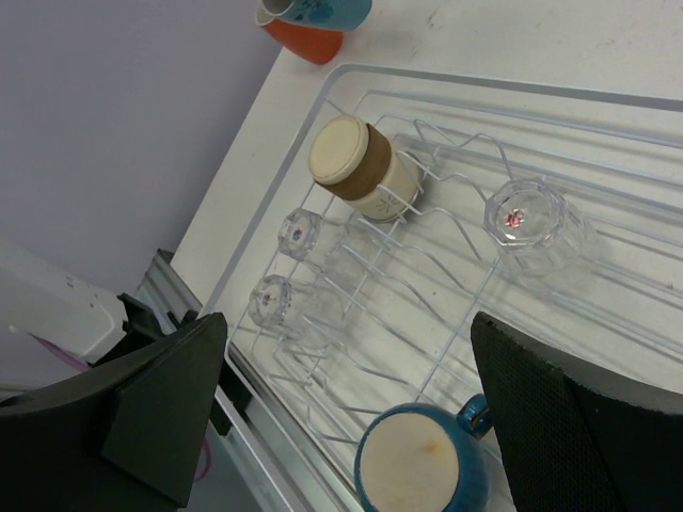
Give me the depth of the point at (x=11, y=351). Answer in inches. Maybe 26.1 inches.
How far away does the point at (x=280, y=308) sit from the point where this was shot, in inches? It's 14.3 inches away.
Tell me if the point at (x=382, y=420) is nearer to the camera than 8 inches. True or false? false
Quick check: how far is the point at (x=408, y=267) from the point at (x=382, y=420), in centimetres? My estimate is 16.9 centimetres.
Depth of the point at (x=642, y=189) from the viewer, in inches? 11.6 inches or so.
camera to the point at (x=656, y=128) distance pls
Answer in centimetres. 30.1 centimetres, roughly.
